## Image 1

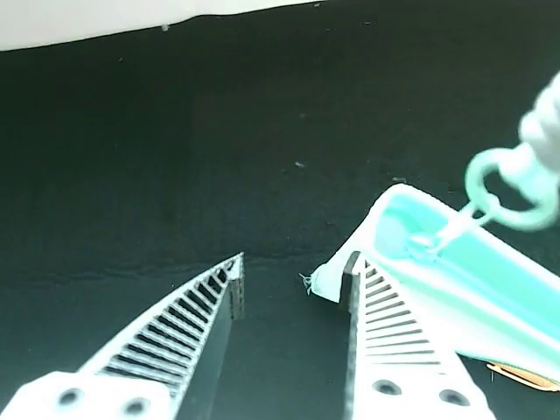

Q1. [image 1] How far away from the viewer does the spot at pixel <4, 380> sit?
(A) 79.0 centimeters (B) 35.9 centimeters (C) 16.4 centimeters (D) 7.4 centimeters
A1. B

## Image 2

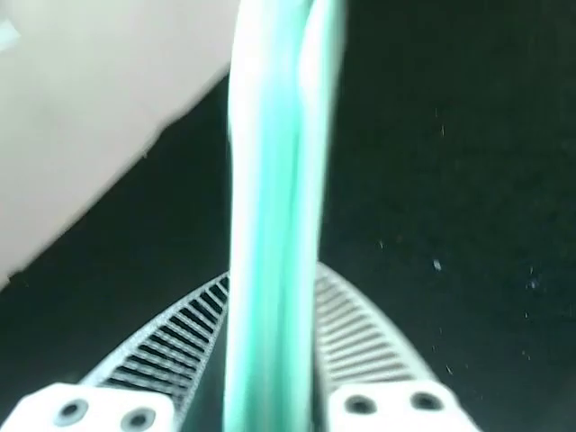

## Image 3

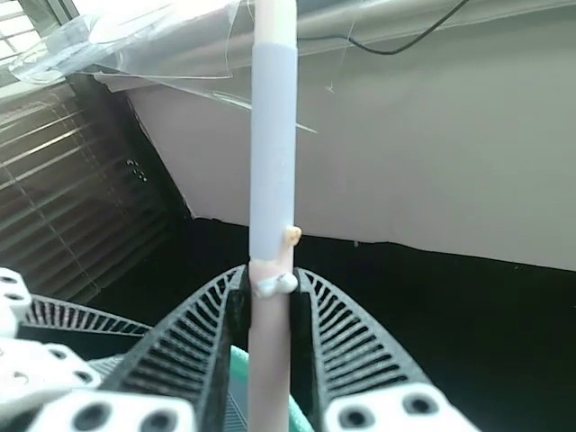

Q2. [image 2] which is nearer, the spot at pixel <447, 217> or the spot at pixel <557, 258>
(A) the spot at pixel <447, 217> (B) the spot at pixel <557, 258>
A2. B

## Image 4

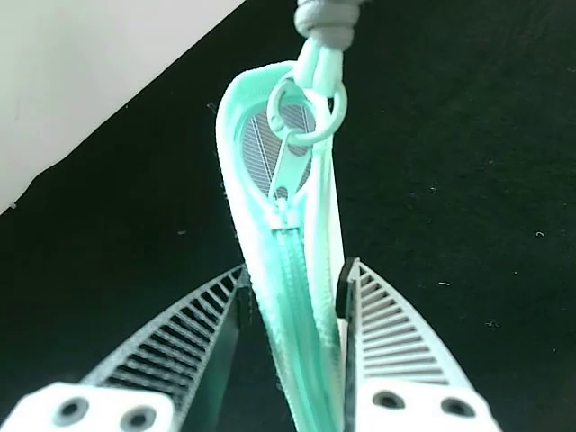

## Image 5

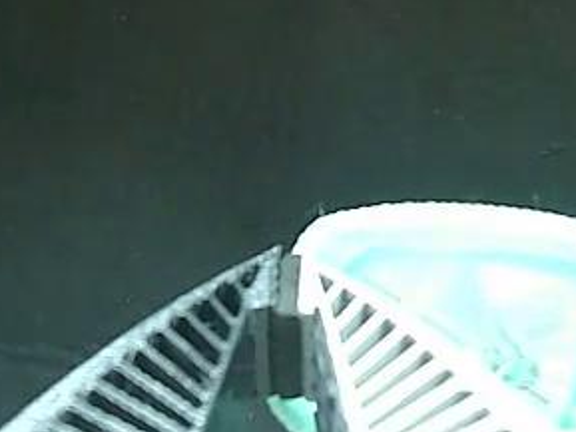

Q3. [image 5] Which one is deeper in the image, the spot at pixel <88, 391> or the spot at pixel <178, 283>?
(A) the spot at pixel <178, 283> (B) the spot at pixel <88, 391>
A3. A

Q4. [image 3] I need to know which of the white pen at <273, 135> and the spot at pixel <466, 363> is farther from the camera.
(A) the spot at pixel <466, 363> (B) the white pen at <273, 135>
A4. A

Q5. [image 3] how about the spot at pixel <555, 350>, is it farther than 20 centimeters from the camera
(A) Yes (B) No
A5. A

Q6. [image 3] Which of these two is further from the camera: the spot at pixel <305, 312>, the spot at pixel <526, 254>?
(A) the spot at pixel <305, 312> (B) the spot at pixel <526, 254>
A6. B

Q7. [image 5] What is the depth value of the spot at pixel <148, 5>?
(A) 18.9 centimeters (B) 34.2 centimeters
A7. B

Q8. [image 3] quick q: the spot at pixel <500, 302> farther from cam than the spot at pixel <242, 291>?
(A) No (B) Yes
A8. B

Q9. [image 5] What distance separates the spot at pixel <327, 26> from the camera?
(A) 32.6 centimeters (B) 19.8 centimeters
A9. A

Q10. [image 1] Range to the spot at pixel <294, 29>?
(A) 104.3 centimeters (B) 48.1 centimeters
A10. B

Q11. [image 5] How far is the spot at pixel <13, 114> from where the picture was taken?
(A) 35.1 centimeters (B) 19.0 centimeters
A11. A

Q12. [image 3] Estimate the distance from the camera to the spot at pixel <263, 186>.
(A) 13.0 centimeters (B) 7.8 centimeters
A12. A

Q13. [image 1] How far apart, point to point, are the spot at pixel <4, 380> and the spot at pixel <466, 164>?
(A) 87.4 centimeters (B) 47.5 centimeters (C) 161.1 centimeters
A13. B

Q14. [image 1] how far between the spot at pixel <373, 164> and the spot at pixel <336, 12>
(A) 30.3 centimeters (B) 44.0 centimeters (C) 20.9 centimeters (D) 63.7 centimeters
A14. C

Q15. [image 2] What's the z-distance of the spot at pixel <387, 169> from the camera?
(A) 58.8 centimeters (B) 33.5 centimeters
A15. B

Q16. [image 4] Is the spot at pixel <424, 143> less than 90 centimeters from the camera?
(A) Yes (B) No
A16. A

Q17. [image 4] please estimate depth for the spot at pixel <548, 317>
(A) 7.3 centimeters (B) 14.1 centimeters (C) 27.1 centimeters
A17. C

